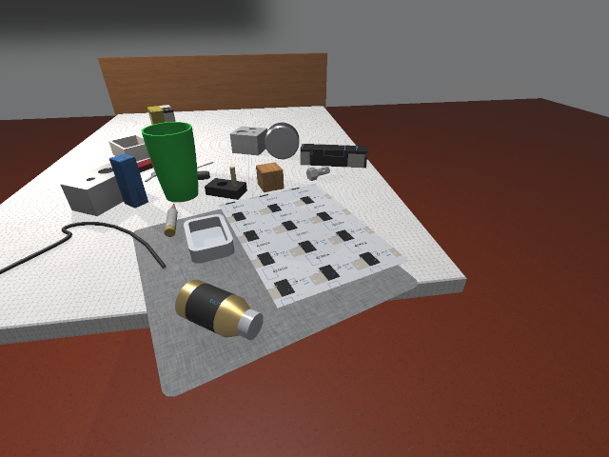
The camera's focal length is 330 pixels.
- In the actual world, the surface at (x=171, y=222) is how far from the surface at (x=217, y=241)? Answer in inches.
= 3.6
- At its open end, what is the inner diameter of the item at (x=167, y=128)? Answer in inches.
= 3.2
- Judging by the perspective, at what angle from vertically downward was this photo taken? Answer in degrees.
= 57
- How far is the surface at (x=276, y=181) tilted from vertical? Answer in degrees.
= 0
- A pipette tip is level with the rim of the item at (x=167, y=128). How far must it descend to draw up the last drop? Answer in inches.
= 5.2
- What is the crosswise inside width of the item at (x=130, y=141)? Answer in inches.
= 2.5
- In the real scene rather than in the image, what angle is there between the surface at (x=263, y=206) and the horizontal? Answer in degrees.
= 0
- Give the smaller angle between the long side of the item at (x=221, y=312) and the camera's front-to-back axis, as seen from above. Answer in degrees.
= 62
